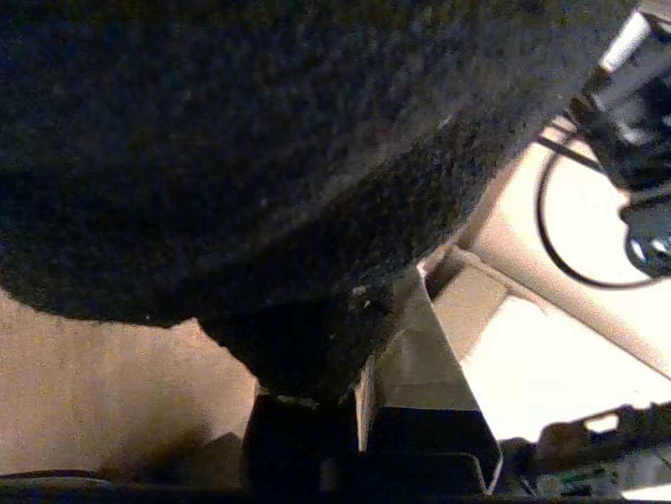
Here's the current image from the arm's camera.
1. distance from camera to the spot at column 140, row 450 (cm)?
About 61.7 centimetres
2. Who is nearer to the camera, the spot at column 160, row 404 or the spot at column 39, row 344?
The spot at column 39, row 344
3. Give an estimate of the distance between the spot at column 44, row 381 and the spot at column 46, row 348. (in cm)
About 3.9 centimetres
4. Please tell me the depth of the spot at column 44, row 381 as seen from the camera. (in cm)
About 39.2 centimetres
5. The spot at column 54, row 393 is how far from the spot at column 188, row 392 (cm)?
About 26.2 centimetres
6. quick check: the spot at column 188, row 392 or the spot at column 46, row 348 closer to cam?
The spot at column 46, row 348
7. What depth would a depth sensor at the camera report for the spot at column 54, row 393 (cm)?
About 41.1 centimetres
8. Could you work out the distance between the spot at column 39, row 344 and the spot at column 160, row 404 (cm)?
About 27.0 centimetres
